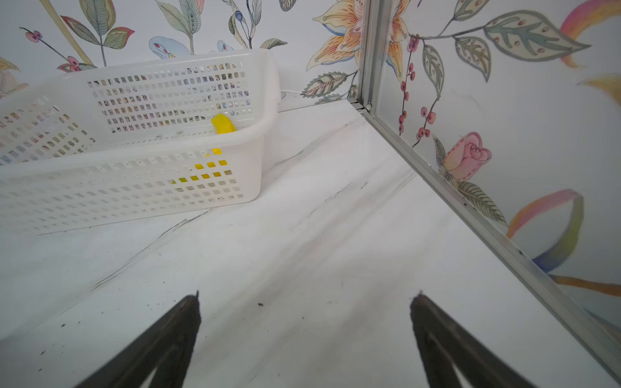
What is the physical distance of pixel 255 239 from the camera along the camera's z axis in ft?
0.735

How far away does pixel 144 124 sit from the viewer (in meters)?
0.378

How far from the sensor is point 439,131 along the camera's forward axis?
33.6cm

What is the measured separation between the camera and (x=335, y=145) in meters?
0.330

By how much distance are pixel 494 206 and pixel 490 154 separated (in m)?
0.061

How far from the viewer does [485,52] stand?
25.0 cm

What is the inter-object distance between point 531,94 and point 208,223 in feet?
1.168

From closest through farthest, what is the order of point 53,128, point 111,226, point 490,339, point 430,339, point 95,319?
point 430,339, point 490,339, point 95,319, point 111,226, point 53,128

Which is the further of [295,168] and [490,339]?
[295,168]

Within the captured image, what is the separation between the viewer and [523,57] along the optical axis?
21.6 centimetres

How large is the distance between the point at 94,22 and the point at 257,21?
0.812ft

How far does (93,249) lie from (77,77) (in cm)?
27.6

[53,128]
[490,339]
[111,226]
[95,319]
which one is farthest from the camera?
[53,128]

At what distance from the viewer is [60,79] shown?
326 mm

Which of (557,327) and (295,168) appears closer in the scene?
(557,327)

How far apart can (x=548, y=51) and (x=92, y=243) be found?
0.485 m

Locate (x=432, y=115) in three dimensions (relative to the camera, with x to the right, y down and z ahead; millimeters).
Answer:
(204, -104, 342)

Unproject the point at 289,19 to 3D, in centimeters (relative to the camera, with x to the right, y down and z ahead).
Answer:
(-2.4, -27.7, 38.7)

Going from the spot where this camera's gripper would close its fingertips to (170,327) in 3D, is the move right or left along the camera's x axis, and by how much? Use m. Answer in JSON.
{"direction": "left", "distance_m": 0.048}

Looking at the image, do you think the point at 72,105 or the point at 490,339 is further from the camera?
the point at 72,105

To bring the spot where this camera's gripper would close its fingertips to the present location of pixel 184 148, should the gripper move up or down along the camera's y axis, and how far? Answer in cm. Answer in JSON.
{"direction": "up", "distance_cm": 7.7}

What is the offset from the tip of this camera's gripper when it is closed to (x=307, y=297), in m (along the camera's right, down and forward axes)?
(0.003, 0.036, 0.085)

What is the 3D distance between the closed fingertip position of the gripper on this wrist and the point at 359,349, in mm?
91

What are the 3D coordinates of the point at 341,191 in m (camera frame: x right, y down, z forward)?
(0.046, 0.006, 0.263)

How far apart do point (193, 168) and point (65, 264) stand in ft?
0.564

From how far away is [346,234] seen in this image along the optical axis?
22.1cm

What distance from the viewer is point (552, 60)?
7.71 inches
